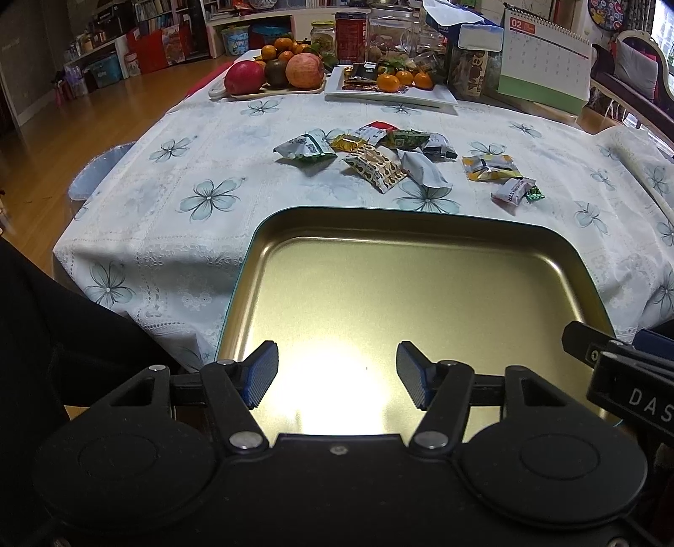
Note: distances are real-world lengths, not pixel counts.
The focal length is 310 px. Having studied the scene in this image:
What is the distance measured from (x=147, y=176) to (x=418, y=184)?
0.379 m

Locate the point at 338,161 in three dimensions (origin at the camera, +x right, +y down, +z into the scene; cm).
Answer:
(-0.1, -14.5, 38.5)

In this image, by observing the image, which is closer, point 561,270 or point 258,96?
point 561,270

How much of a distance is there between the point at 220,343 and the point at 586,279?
12.44 inches

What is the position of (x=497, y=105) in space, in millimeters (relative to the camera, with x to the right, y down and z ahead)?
(348, -372, 558)

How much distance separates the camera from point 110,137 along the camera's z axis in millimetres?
1238

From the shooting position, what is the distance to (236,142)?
0.425 m

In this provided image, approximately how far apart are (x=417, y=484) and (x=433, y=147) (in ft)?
1.337

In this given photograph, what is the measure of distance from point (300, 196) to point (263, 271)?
0.114m

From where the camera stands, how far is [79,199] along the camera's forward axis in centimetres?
43.6

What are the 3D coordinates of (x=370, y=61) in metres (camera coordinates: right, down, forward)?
(0.077, -0.530, 0.649)

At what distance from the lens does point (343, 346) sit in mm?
229

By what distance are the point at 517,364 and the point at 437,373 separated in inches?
6.41

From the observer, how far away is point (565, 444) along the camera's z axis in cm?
4.8

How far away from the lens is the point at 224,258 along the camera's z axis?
289 mm

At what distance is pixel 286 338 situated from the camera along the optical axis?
0.761 ft

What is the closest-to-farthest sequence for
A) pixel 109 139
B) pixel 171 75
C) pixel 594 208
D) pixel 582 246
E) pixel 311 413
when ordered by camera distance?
pixel 311 413 < pixel 582 246 < pixel 594 208 < pixel 109 139 < pixel 171 75

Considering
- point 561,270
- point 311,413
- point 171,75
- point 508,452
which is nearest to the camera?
point 508,452

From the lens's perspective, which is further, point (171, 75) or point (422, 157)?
point (171, 75)

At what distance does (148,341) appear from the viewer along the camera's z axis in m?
0.293

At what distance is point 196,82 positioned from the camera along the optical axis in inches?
63.04

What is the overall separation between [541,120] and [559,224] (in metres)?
0.400

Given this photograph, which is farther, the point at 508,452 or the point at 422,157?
the point at 422,157
